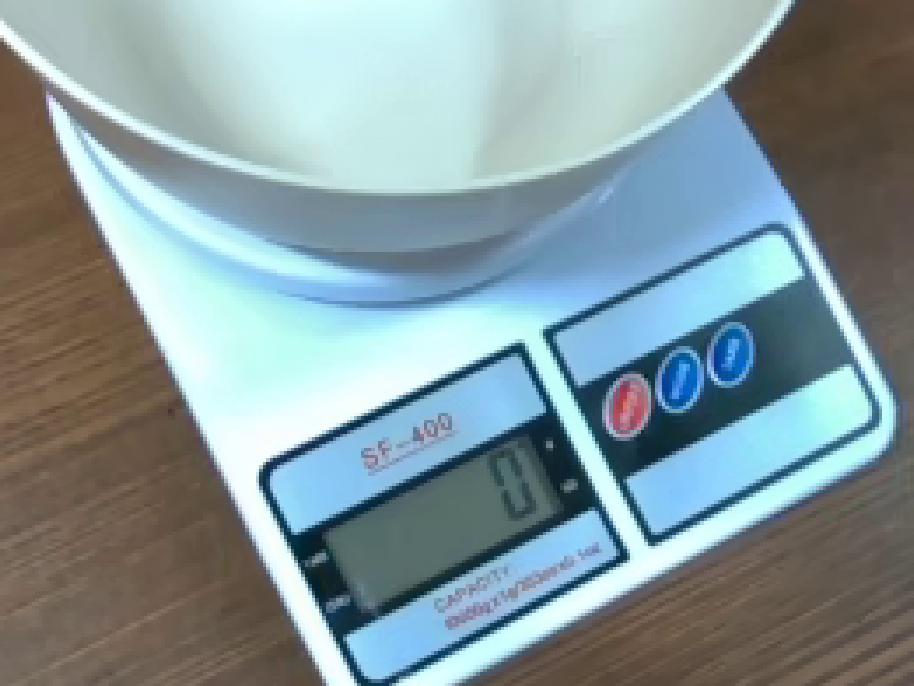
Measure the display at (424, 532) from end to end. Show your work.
Actual span: about 5.0 cm
Endpoints: (345, 575), (543, 469)
Span in pixels = sqrt((543 - 345)^2 + (575 - 469)^2) = 225 px
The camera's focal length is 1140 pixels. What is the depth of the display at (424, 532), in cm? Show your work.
Distance = focal length * actual span / span in pixels = 1140 * 5.0 / 225 = 25.3 cm
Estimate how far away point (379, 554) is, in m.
0.250
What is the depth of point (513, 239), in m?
0.247
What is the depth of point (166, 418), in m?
0.272
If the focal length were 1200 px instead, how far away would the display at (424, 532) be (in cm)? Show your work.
Distance = focal length * actual span / span in pixels = 1200 * 5.0 / 225 = 26.7 cm
